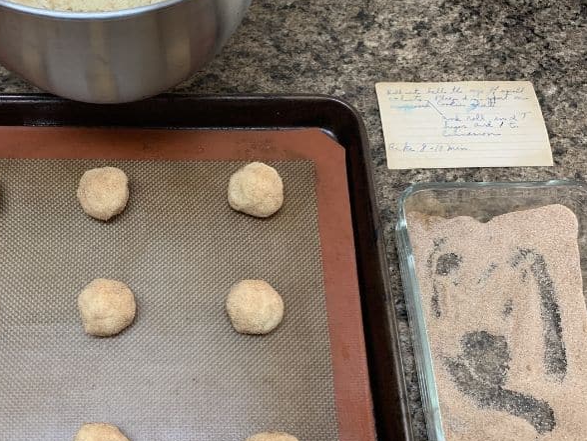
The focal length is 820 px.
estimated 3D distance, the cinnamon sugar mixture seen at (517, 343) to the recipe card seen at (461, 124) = 181mm.
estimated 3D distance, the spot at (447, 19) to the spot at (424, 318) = 280mm.
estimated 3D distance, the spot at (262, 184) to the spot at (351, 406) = 158mm.
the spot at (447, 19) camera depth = 680mm.
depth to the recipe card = 629mm.
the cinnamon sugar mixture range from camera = 541mm.
